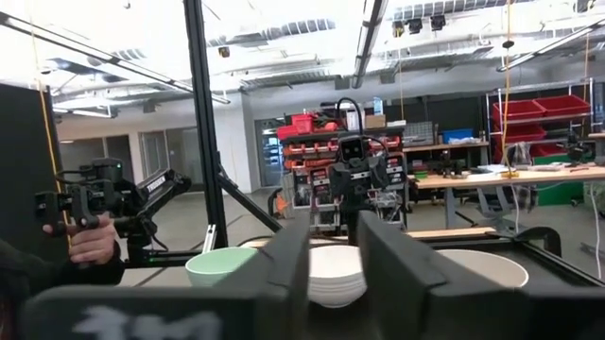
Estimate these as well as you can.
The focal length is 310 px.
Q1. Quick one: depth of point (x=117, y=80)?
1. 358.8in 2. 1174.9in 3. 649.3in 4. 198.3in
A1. 4. 198.3in

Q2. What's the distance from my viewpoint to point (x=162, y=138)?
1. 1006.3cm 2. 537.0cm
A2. 2. 537.0cm

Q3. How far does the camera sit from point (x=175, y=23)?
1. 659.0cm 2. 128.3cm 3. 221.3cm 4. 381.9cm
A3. 4. 381.9cm

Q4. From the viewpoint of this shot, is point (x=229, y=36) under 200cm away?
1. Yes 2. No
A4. 2. No

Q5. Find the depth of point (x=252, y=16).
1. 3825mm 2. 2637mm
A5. 1. 3825mm

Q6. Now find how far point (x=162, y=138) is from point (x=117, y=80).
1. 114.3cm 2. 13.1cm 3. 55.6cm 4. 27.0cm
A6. 1. 114.3cm

